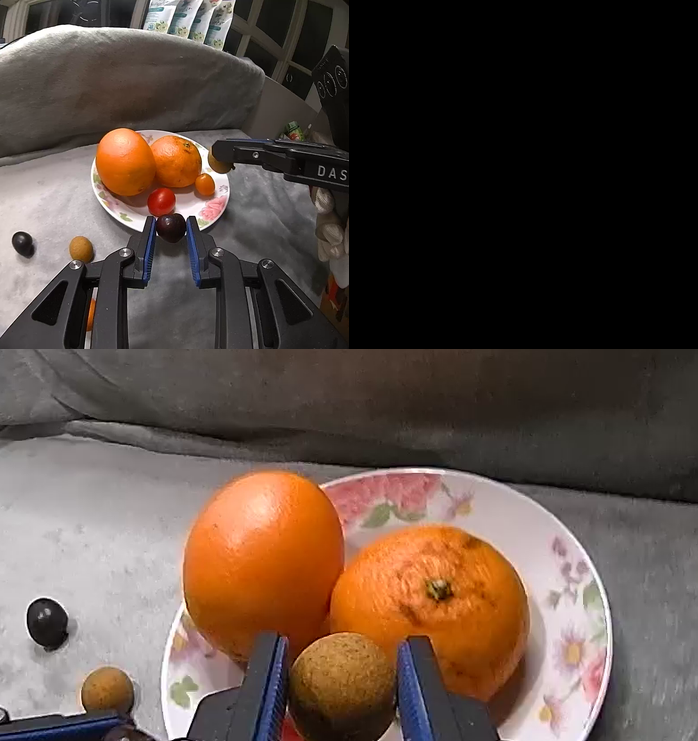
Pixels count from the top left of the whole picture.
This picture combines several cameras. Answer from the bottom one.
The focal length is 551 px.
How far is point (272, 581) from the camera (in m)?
0.194
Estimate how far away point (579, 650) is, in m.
0.184
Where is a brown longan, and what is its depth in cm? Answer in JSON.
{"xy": [340, 703], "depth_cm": 11.9}
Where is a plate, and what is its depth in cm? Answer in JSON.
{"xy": [590, 591], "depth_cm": 19.5}
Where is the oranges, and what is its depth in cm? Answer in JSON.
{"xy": [428, 608], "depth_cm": 17.5}
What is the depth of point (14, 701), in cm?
26.1
